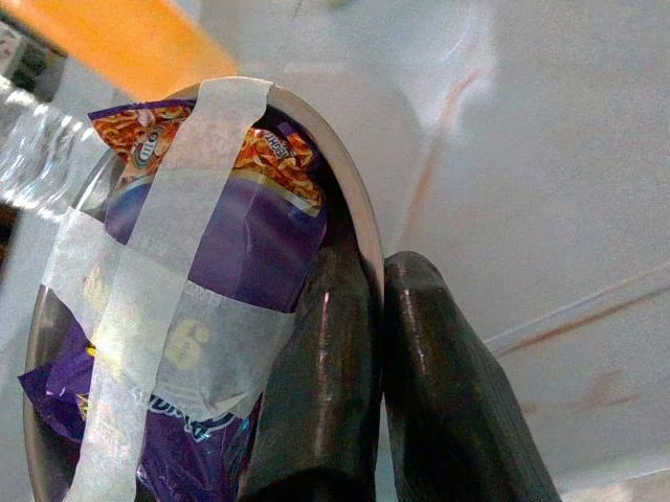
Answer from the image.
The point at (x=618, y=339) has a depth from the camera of 88mm.
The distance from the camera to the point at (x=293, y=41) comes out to 199mm.
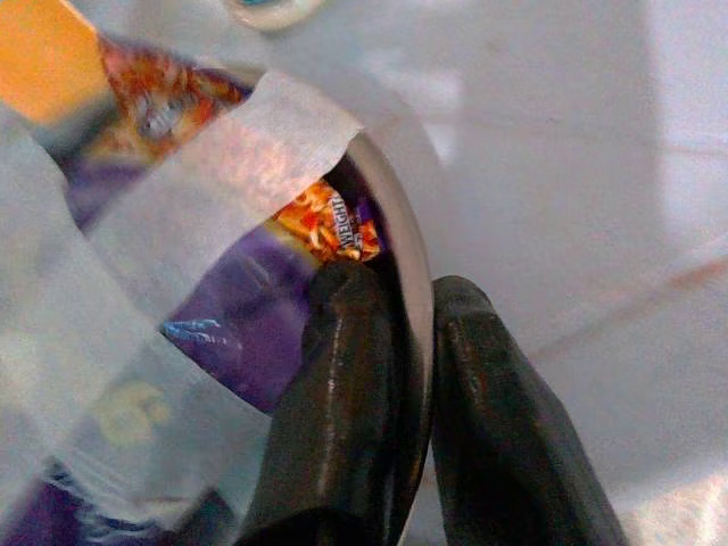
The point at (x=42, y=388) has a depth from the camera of 101mm.
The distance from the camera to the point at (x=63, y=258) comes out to 113mm.
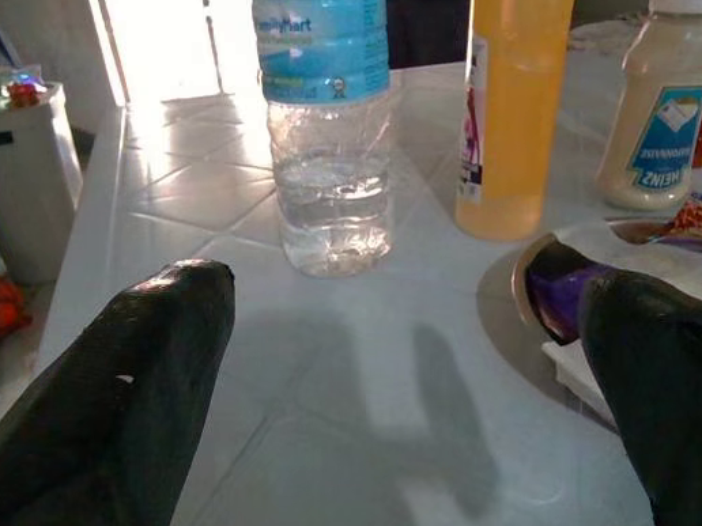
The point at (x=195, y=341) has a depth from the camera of 81mm.
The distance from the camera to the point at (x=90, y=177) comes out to 448mm.
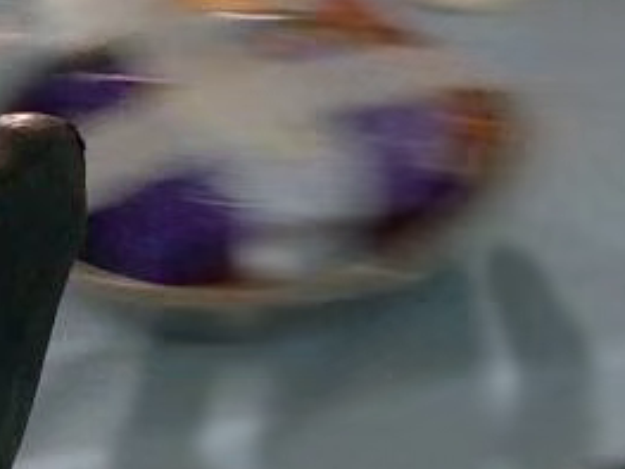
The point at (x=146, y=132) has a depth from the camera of 265mm.
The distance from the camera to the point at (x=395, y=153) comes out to 262mm.
